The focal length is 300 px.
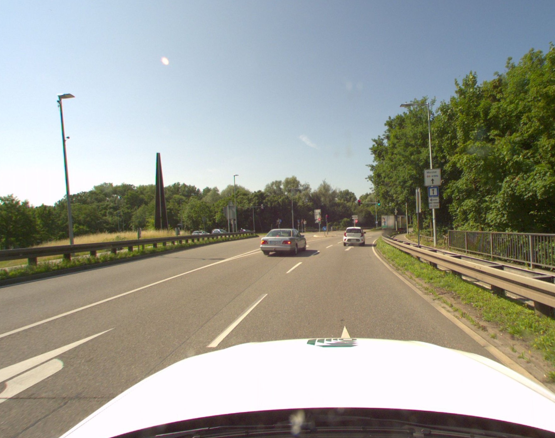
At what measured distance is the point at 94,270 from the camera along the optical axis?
12.3 m

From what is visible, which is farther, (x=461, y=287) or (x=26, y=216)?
(x=26, y=216)

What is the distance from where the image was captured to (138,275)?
10.7 meters

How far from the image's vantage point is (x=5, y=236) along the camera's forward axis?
71991 mm

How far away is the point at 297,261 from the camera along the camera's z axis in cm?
1400

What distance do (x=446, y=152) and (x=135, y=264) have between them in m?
17.2

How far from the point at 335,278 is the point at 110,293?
573 cm

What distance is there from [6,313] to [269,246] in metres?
9.98

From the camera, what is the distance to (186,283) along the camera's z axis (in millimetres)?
9030

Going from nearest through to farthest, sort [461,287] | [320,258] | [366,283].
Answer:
[461,287] < [366,283] < [320,258]

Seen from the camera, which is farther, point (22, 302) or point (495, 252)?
point (495, 252)

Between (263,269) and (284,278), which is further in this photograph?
(263,269)

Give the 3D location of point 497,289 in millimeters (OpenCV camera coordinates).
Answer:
(3882, 1227, 4779)

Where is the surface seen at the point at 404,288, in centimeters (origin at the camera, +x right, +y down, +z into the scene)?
(317, 170, 708)

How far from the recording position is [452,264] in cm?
658

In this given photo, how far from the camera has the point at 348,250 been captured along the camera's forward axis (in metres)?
20.1

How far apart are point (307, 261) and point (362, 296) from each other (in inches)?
276

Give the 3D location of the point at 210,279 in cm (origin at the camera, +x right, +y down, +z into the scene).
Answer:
(-190, 182, 963)

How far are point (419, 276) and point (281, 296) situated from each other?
13.0 feet

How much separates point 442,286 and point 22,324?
7.85m

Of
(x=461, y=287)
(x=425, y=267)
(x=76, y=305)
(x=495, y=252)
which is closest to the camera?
(x=461, y=287)

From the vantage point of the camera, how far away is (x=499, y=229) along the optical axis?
1106 cm

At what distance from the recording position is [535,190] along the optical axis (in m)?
8.61
